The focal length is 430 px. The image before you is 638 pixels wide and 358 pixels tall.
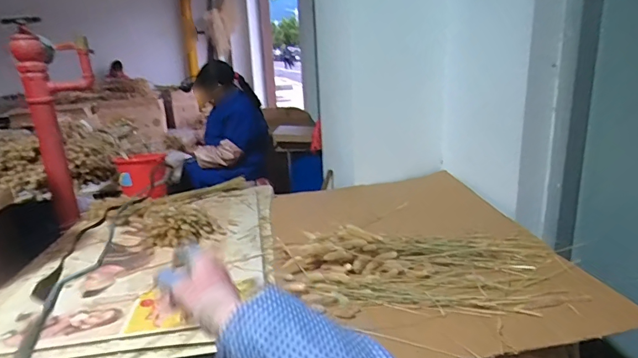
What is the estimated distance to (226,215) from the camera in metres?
1.567

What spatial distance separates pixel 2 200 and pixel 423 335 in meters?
1.647

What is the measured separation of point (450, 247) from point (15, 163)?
193.0cm

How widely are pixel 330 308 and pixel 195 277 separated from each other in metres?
0.332

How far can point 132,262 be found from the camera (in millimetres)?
1195

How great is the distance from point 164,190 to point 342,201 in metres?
0.925

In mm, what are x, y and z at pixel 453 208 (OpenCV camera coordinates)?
(366, 81, 1177)

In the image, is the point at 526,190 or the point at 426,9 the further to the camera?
the point at 426,9

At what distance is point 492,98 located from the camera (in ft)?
4.121

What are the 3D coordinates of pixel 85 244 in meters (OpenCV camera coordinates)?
(-0.690, 0.194, 1.262)

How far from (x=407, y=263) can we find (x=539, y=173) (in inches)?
20.82

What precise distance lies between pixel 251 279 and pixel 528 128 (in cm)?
81.7

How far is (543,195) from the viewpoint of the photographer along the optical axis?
116.3 centimetres

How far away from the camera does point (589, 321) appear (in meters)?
0.675

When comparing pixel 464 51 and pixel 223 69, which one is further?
pixel 223 69

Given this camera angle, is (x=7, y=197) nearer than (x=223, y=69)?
Yes

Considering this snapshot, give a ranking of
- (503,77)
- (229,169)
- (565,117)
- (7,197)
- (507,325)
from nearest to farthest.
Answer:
(507,325) → (565,117) → (503,77) → (7,197) → (229,169)

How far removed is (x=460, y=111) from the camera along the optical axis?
145.1cm

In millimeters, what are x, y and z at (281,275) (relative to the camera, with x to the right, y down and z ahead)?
(-77, 197, 872)

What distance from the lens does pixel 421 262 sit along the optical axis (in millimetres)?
880

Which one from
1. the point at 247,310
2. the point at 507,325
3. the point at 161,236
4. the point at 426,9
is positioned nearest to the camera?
the point at 247,310

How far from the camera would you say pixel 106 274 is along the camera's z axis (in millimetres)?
1126

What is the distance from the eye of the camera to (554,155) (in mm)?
1080
